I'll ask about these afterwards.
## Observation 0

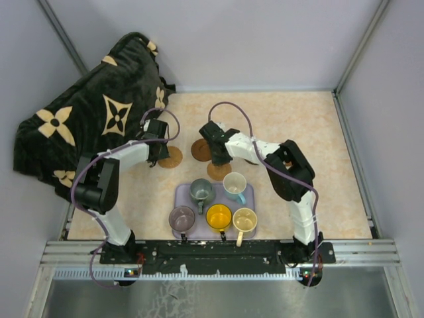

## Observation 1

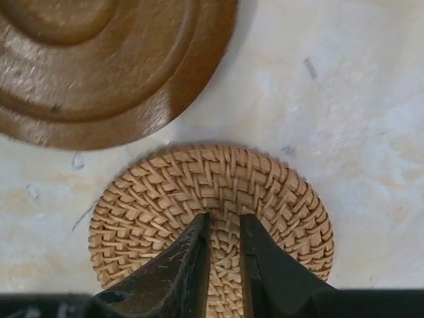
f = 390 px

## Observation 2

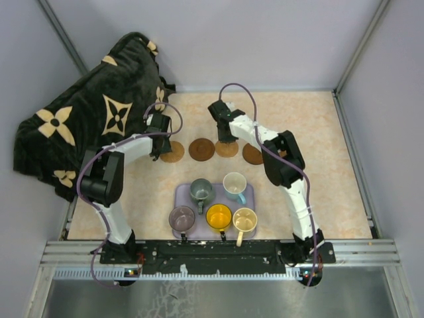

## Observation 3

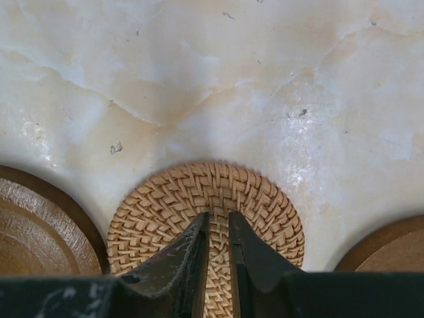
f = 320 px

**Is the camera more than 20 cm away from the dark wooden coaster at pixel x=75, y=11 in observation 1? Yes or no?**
No.

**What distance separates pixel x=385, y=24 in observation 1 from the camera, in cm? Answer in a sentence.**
The depth of pixel x=385, y=24 in observation 1 is 12.5 cm.

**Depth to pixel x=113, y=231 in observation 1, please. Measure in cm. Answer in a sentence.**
As far as I can tell, pixel x=113, y=231 in observation 1 is 15.5 cm from the camera.

